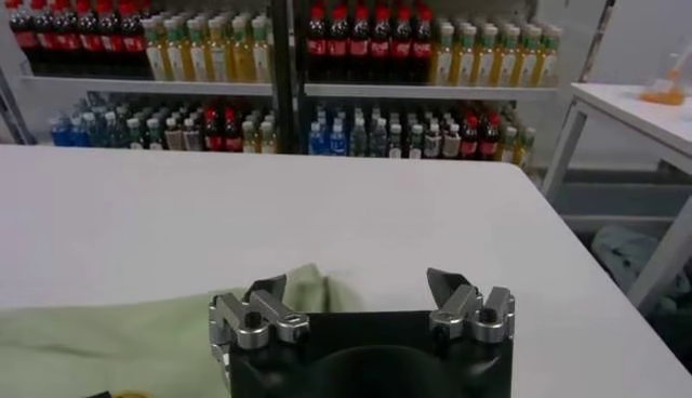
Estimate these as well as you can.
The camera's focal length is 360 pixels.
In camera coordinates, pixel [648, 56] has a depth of 172.4 centimeters.
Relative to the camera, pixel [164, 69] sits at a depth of 123.9 centimeters.
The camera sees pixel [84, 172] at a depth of 53.5 centimeters.
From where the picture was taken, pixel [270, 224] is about 44.3 centimeters away.
